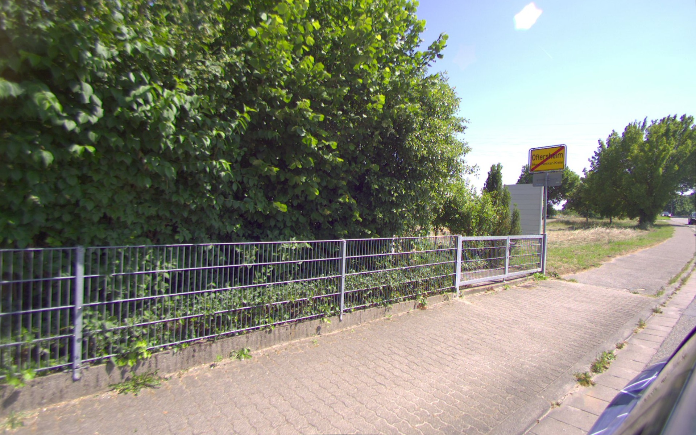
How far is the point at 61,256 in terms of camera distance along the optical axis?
254 cm

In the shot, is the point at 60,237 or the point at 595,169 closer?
the point at 60,237

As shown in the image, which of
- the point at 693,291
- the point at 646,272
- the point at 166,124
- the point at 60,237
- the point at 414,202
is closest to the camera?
the point at 166,124

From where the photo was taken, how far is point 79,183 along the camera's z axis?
2.74m

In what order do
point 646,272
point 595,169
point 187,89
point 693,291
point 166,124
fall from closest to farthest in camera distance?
point 187,89 → point 166,124 → point 693,291 → point 646,272 → point 595,169

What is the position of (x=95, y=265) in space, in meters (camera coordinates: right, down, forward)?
(-1.87, 0.38, 2.71)

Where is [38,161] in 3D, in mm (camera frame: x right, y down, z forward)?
(-1865, -303, 2205)

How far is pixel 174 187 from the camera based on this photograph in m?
3.15

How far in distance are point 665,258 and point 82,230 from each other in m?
15.8

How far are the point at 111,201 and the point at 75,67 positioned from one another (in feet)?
3.27

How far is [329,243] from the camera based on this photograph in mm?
4977

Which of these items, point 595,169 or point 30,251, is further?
point 595,169

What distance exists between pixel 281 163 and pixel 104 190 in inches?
75.2

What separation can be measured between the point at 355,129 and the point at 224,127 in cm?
214

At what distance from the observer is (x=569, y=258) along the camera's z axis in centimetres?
1054

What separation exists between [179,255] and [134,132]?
4.45ft

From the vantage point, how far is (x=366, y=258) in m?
5.33

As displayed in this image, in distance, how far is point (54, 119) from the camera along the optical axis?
2188 millimetres

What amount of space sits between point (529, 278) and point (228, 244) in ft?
21.4

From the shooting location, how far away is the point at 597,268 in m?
9.38

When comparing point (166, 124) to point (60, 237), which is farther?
point (60, 237)

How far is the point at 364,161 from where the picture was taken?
4979mm

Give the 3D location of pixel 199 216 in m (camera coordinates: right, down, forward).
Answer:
(-1.35, 0.03, 3.36)
